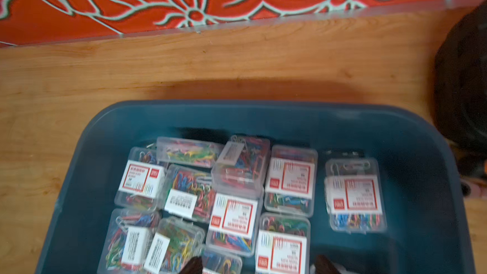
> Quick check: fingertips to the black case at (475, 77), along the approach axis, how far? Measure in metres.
0.125
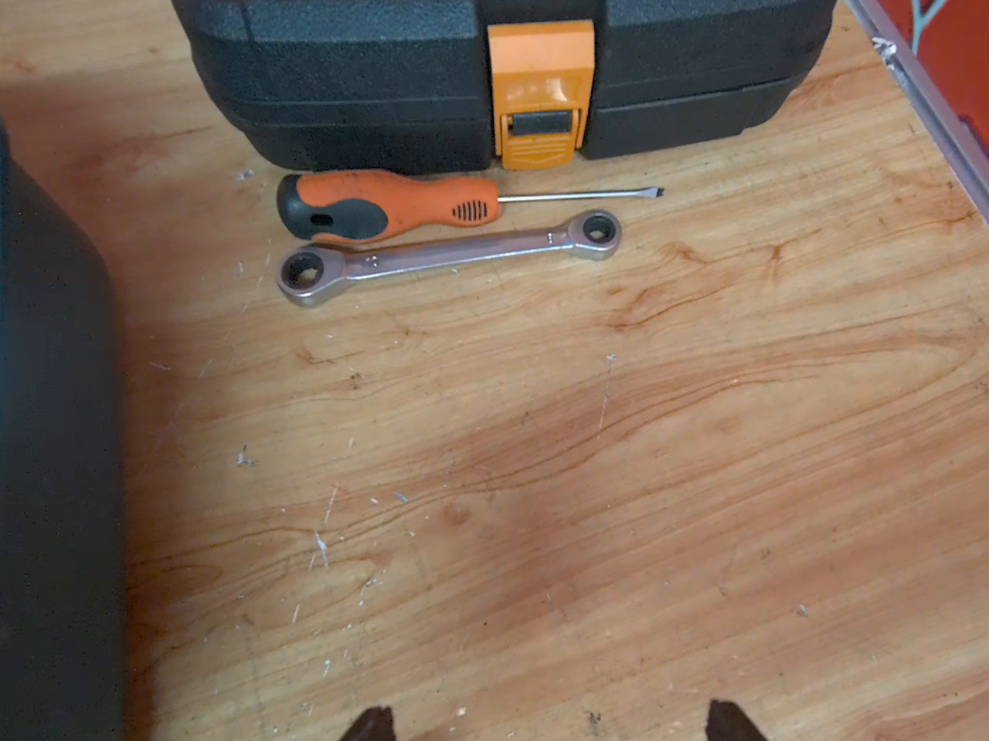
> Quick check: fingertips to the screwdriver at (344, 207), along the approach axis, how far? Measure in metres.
0.150
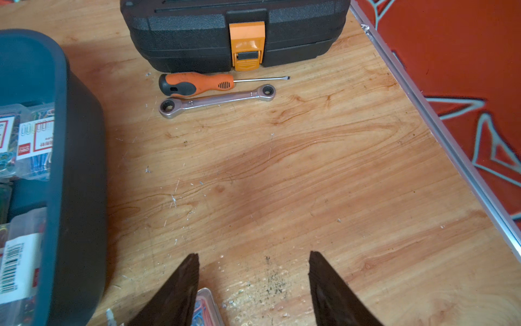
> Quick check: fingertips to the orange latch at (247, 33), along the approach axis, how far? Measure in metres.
0.160
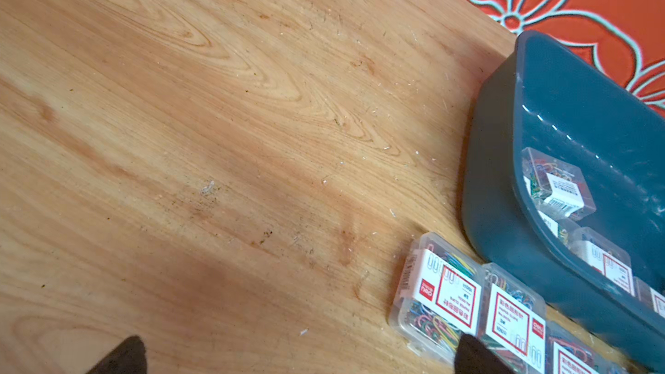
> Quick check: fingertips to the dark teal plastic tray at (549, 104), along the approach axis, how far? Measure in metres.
0.288
